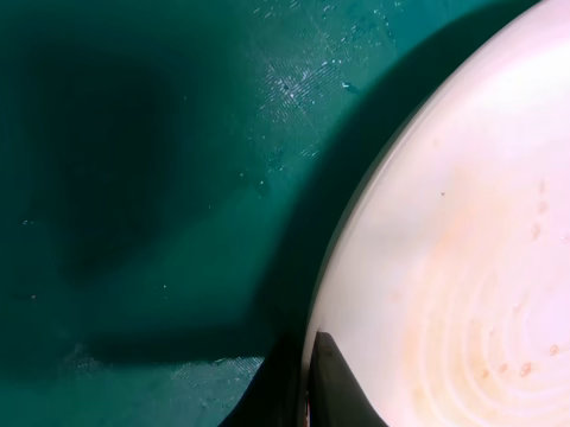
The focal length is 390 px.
Relative to the gripper, the tray @ (493, 225) is on the right.
The planar move that aligns the end effector with the plate @ (518, 261) is 63 mm right and 11 mm up.
Looking through the camera, the tray @ (493, 225) is about 106 mm away.
Along the tool axis, the plate @ (518, 261) sits beyond the tool tip by 24 mm.
